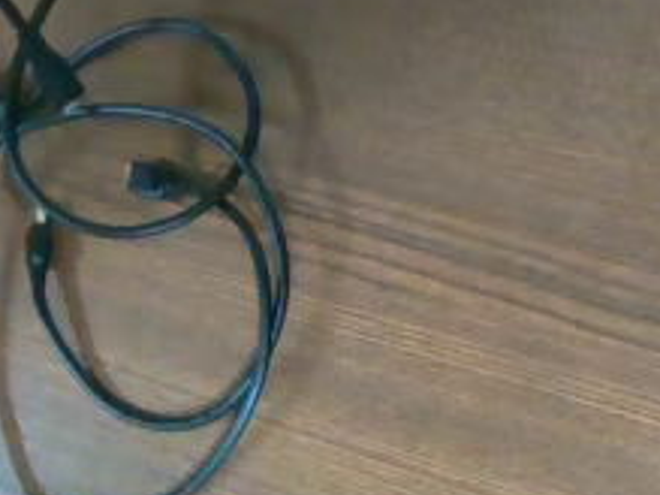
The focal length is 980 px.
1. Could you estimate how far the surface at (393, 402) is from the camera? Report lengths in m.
0.393 m.
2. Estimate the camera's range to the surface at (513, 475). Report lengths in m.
0.369 m.
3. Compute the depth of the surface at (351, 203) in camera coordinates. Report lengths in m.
0.423 m.
